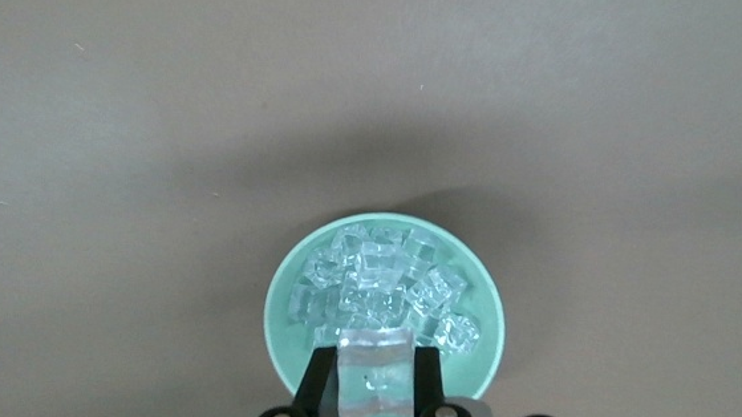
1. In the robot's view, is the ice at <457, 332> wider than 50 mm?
no
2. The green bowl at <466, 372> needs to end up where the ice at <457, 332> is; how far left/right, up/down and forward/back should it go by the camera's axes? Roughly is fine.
left by 5 mm / up by 22 mm / forward by 6 mm
